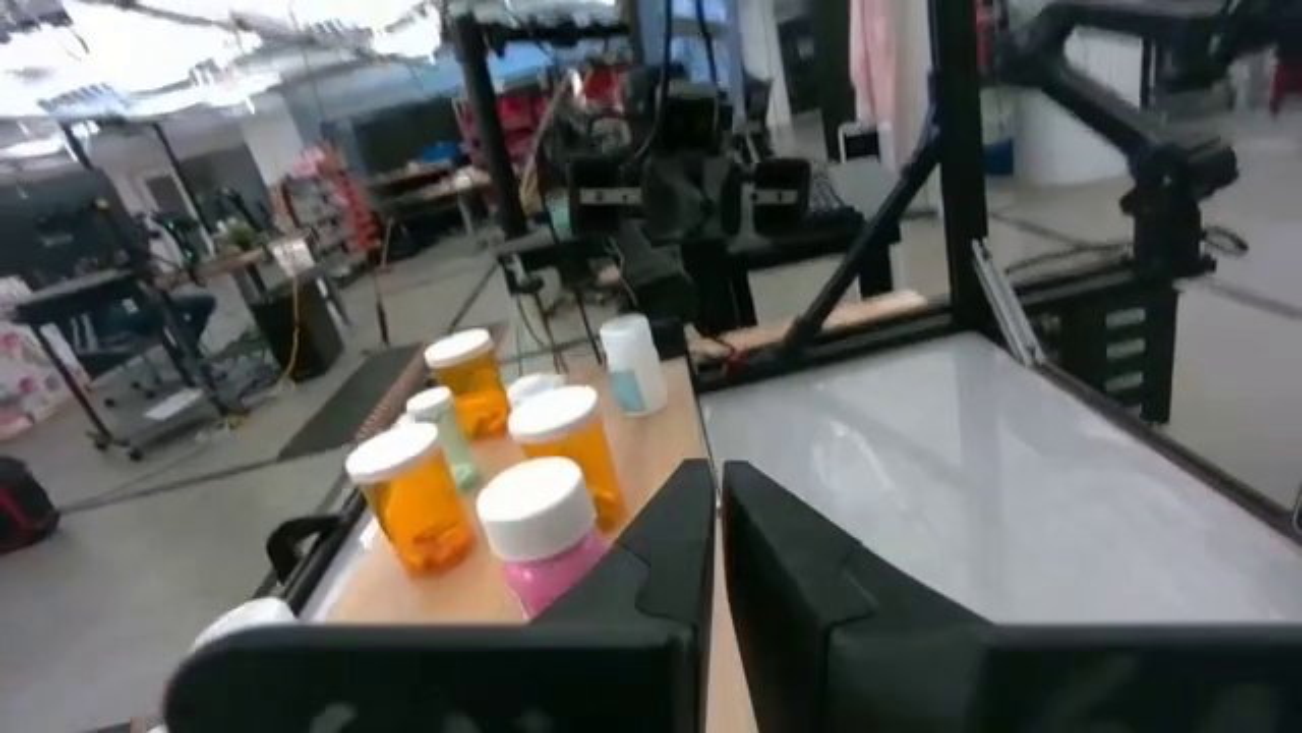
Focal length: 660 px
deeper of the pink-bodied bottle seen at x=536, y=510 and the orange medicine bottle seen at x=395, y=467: the orange medicine bottle
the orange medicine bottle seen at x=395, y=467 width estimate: 4 centimeters
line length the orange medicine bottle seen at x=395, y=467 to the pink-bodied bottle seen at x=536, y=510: 13 centimeters
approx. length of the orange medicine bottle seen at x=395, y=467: 8 centimeters
